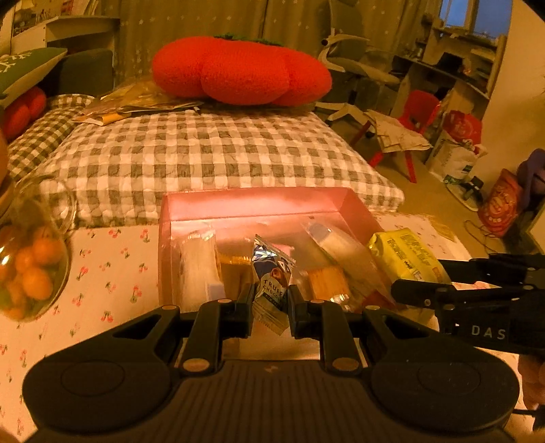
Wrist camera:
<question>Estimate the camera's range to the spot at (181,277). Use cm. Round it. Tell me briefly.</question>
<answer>Close to 23 cm.</answer>
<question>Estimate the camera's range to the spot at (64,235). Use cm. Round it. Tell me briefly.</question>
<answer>Close to 25 cm.</answer>
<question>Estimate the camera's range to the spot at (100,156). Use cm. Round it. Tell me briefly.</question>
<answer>Close to 27 cm.</answer>
